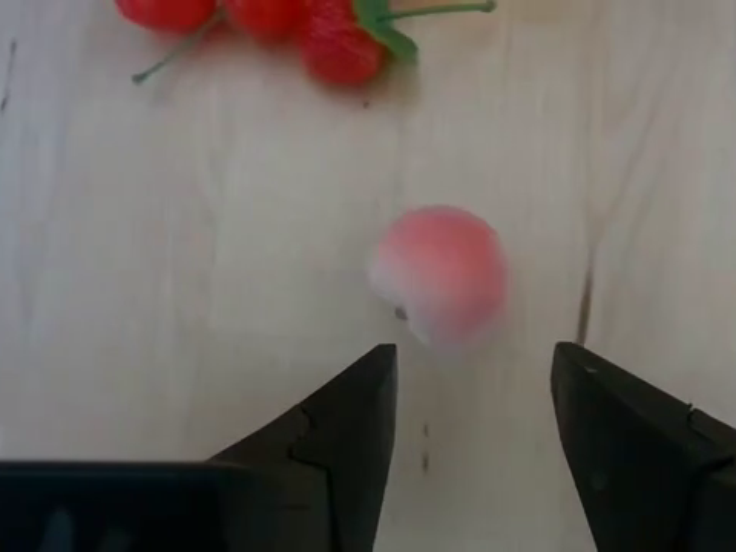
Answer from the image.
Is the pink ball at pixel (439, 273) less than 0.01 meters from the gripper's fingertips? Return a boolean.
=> False
